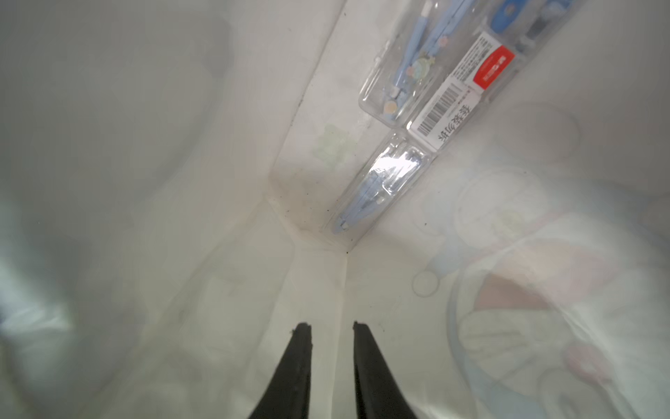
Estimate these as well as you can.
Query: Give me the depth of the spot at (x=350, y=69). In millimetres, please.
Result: 178 millimetres
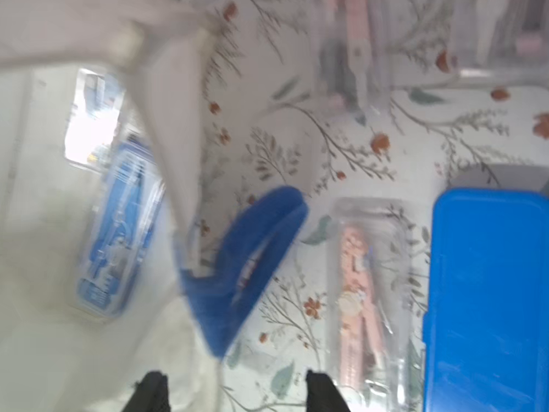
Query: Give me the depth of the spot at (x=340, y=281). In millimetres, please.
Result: 249 millimetres
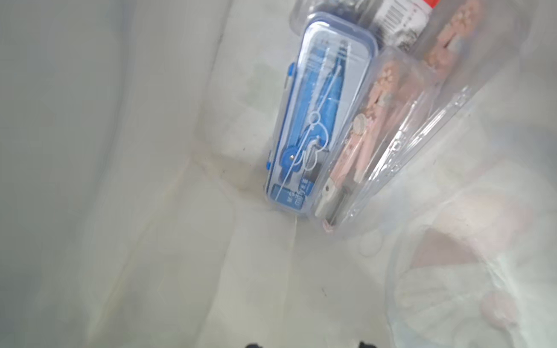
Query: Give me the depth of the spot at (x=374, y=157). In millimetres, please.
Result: 208 millimetres
